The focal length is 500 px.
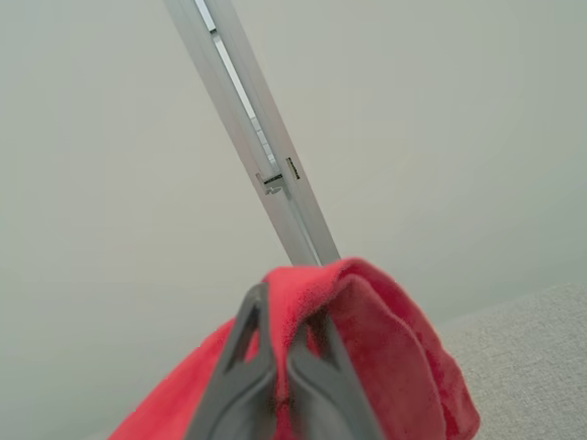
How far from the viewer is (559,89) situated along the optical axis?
1.805 feet

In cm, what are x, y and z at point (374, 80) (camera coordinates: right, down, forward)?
(8.8, -15.0, 55.8)

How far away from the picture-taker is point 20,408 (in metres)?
0.714

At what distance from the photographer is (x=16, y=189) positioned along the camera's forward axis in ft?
1.993

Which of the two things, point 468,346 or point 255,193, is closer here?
point 468,346

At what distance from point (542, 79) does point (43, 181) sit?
58.4 centimetres

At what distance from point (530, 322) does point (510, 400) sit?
94 mm

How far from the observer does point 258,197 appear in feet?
1.987

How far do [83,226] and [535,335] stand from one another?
0.517 meters

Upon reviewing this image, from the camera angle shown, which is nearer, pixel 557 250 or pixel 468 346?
pixel 468 346

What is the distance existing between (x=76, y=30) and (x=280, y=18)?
0.228m

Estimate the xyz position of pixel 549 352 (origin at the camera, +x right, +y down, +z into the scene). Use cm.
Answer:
(18.8, 9.8, 37.0)

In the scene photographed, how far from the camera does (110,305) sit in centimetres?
65.6

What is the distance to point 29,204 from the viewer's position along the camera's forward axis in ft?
2.011

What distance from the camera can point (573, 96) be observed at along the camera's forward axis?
0.551m

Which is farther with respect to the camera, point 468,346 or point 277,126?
point 277,126

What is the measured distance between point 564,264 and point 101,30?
601mm

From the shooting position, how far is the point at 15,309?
659 millimetres

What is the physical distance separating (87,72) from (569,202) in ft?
1.870

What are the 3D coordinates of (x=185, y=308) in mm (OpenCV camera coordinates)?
(-144, 119, 655)

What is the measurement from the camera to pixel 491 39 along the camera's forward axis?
0.539 m
